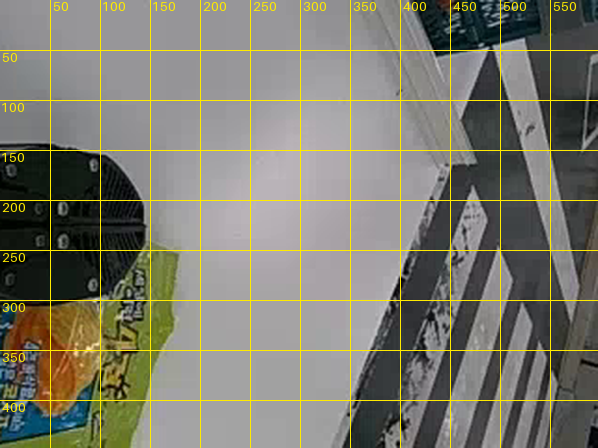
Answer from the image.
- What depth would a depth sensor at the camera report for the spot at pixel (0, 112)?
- I'd estimate 18 centimetres.
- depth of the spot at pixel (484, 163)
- It's about 274 centimetres away.
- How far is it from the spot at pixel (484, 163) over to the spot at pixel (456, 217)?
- About 52 centimetres, straight-line.
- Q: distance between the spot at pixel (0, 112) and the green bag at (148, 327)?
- Somewhere around 13 centimetres.
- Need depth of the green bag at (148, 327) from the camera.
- Somewhere near 23 centimetres.
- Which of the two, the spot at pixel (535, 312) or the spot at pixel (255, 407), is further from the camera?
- The spot at pixel (535, 312) is the more distant one.
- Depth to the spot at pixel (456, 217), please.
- Close to 248 centimetres.
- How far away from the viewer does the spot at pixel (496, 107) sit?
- The camera is 280 centimetres from the spot at pixel (496, 107).
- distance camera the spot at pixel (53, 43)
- Its depth is about 20 centimetres.
